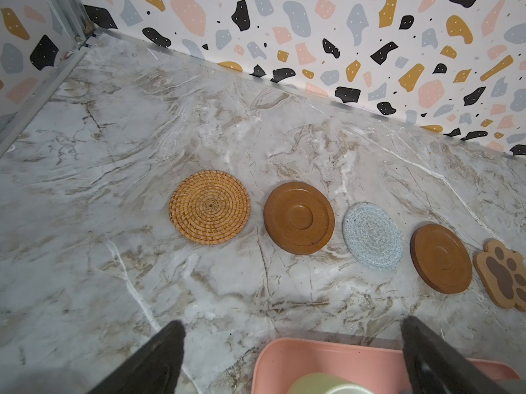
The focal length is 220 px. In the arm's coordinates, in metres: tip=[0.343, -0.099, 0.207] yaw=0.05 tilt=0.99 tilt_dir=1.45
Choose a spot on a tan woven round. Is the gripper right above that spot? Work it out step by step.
Tan woven round: pixel (209, 207)
Where the gripper would land: (247, 336)
Error right in the image ≈ -0.067 m
Error up in the image ≈ 0.149 m
Image right, in the arm's axes = (cos(yaw), sin(yaw)) = (cos(0.05), sin(0.05)) = (0.999, 0.050)
Image up, in the arm's axes = (-sin(yaw), cos(yaw)) = (-0.050, 0.999)
Move = error right * image right + error up * image up = -0.067 * (0.999, 0.050) + 0.149 * (-0.050, 0.999) = (-0.074, 0.146) m
Goal = tip + move = (0.343, -0.099) + (-0.074, 0.146) = (0.269, 0.047) m
Length of the move = sqrt((-0.074)^2 + 0.146^2) = 0.164 m
Lined up (within 0.02 m)? 0.164 >= 0.02, so no
